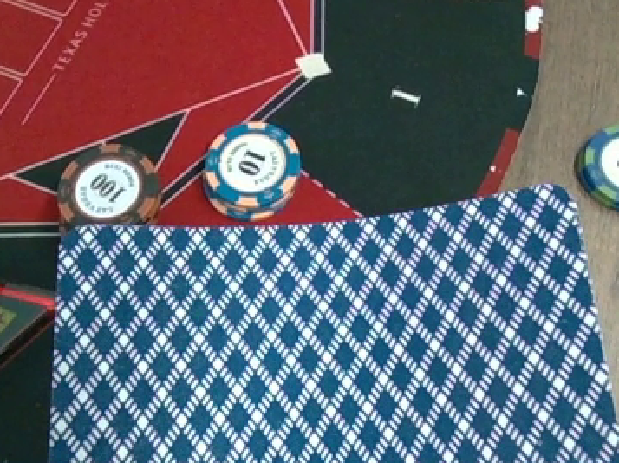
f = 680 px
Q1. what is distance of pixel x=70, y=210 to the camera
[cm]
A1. roughly 26.8 cm

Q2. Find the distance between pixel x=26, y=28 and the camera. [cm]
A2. roughly 33.4 cm

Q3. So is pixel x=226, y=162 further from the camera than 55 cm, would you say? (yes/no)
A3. no

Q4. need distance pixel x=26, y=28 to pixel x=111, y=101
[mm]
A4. roughly 62 mm

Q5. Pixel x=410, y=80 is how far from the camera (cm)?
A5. roughly 31.5 cm

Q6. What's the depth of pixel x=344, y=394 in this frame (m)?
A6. roughly 0.072 m

